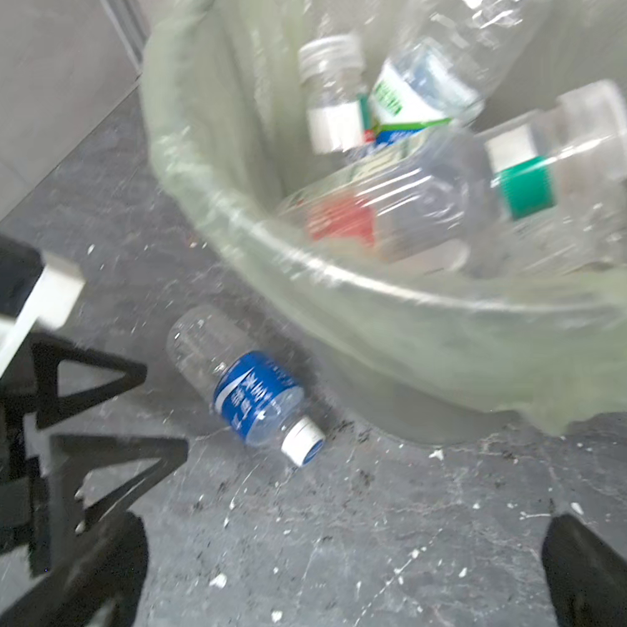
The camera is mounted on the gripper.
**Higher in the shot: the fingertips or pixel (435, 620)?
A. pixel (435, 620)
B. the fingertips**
B. the fingertips

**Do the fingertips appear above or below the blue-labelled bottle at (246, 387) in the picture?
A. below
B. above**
A. below

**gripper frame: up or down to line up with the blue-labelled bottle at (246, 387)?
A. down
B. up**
A. down

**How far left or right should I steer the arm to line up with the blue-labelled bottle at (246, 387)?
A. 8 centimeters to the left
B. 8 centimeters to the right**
A. 8 centimeters to the left

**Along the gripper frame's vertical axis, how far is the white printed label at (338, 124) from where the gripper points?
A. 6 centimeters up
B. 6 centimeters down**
A. 6 centimeters up

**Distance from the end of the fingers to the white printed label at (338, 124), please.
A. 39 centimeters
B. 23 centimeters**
B. 23 centimeters

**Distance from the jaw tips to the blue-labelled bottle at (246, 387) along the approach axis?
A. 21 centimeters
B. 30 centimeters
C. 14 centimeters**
A. 21 centimeters

